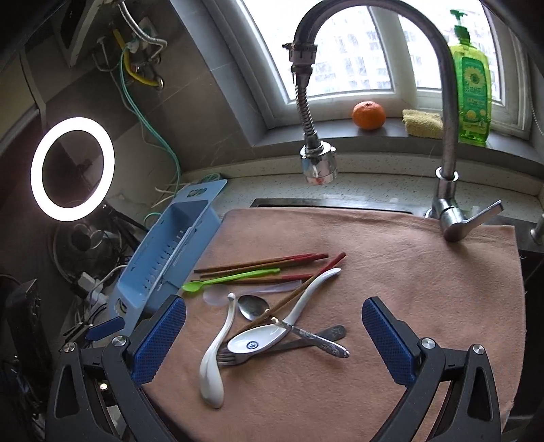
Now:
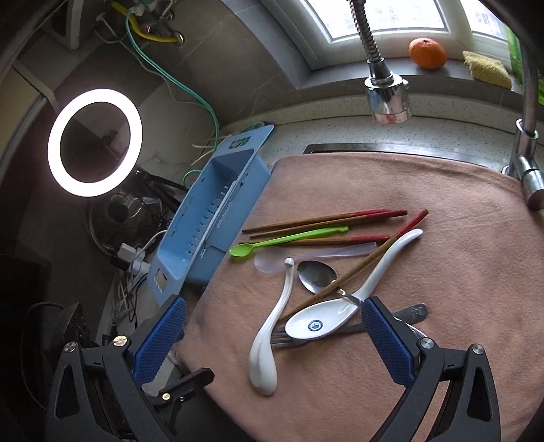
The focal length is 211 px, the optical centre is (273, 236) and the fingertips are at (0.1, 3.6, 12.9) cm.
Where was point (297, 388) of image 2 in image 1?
[241, 399]
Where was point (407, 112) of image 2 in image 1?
[333, 174]
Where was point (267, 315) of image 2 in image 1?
[213, 339]
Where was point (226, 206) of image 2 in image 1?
[181, 248]
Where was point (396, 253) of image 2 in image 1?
[317, 287]
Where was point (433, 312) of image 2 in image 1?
[351, 331]
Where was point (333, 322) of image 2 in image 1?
[266, 342]
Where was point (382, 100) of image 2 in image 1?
[312, 165]
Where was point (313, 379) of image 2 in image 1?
[255, 390]
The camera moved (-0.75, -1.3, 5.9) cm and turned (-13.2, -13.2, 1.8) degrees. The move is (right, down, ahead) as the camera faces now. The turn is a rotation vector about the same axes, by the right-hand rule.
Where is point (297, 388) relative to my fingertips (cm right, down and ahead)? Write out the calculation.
In image 1: (241, 399)
Lens distortion: too large to triangulate
Estimated depth ≈ 17.6 cm
Right of the camera ≈ 2.5 cm
Down from the camera ≈ 15.8 cm
Offset = (right, down, depth) − fingertips = (2.5, 15.8, 17.6) − (0.1, 3.6, 12.9) = (2.4, 12.2, 4.7) cm
Would the fingertips close on that exact spot? no
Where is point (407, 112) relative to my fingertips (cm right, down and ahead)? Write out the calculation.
In image 1: (333, 174)
Lens distortion: too large to triangulate
Estimated depth ≈ 15.8 cm
Right of the camera ≈ 14.0 cm
Down from the camera ≈ -12.9 cm
Offset = (right, down, depth) − fingertips = (14.0, -12.9, 15.8) − (0.1, 3.6, 12.9) = (13.9, -16.5, 2.9) cm
Would the fingertips close on that exact spot? no
